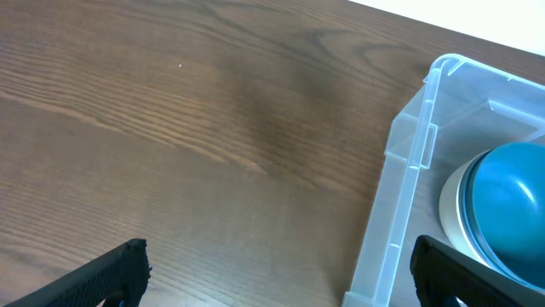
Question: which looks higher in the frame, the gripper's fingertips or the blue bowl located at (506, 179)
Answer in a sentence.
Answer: In the frame, the blue bowl located at (506, 179) appears higher than the gripper's fingertips.

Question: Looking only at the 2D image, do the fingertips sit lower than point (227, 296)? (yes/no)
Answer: No.

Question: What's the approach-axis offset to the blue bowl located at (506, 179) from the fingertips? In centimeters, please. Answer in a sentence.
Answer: Measured along the approach axis, the fingertips are short of the blue bowl by 25.3 cm.

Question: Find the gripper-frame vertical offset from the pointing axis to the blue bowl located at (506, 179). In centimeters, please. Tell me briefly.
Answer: Shift 12.5 cm down.

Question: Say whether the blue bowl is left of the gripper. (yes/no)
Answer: no

